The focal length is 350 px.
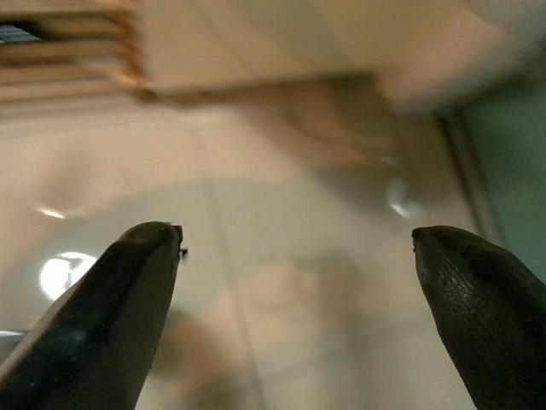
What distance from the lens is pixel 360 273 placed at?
0.827 meters

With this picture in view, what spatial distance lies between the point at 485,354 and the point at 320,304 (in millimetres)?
767

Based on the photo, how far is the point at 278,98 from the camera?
0.839 meters

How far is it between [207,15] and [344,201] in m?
0.506

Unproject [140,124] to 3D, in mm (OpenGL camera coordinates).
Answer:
(-301, 171, -773)

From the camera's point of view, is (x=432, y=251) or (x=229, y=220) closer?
(x=432, y=251)

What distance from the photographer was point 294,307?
787mm

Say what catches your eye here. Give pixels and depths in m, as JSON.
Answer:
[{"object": "polished floor tiles", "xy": [273, 257], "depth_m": 0.785}]

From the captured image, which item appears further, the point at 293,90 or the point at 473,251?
the point at 293,90

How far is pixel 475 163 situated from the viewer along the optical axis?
928mm

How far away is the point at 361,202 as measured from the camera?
33.02 inches

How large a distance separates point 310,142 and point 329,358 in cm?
50.6

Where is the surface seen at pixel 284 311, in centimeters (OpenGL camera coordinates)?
(2.2, -24.9, -78.0)

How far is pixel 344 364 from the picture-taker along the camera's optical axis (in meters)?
0.798

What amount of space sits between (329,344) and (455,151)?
0.595 m

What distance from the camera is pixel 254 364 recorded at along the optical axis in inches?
29.03

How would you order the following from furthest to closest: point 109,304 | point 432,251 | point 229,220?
1. point 229,220
2. point 432,251
3. point 109,304

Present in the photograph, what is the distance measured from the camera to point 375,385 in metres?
0.804
